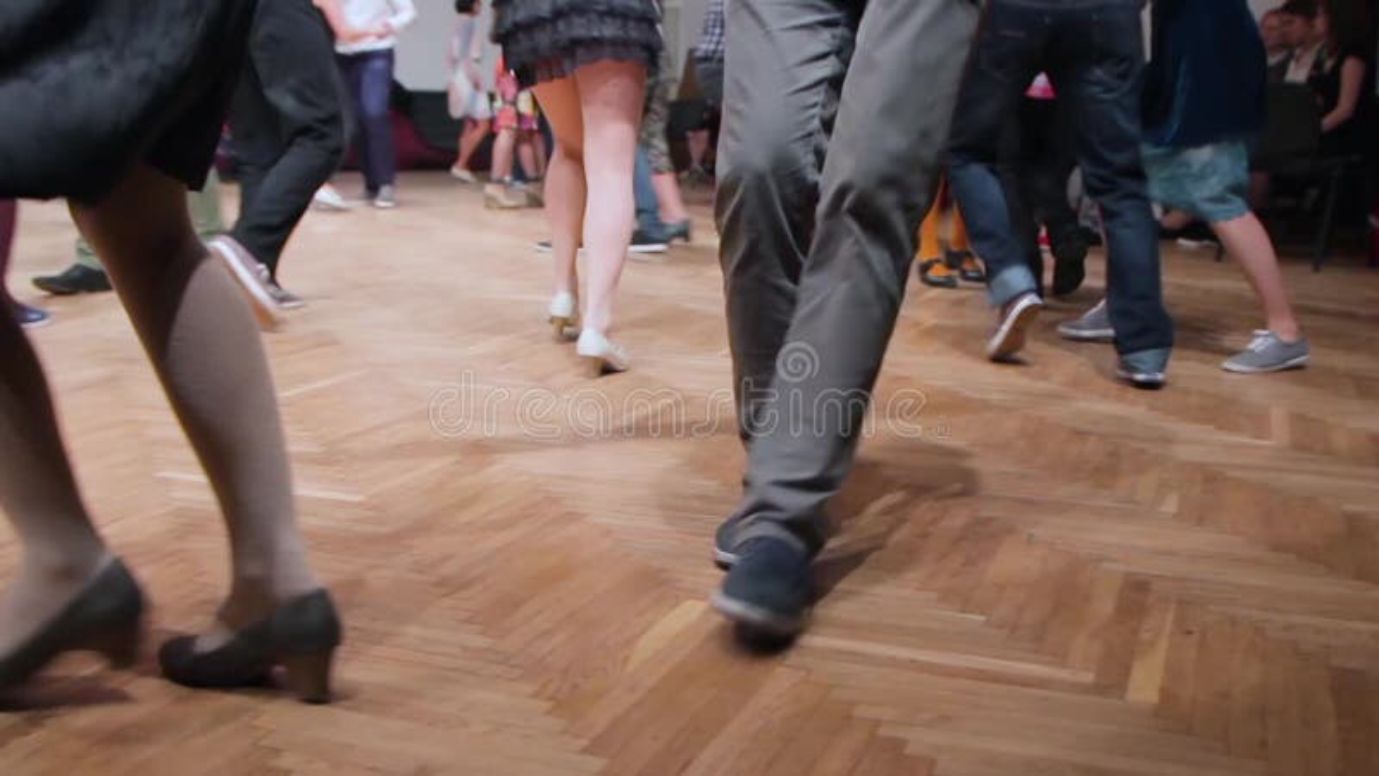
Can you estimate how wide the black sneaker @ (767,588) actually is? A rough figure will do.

12 cm

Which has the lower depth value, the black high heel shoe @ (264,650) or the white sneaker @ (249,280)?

The black high heel shoe

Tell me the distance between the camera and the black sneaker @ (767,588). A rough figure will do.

251 cm

